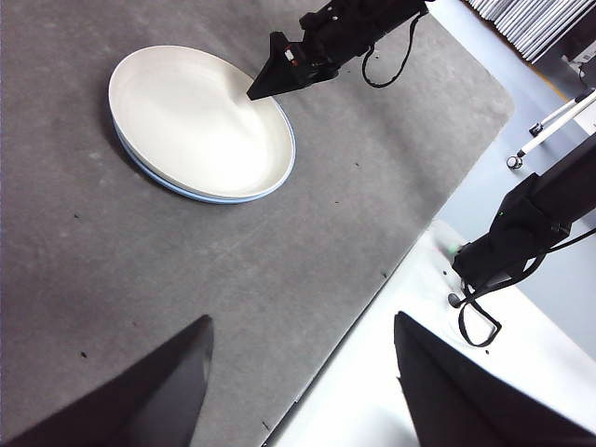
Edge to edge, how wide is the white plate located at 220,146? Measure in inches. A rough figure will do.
about 8 inches
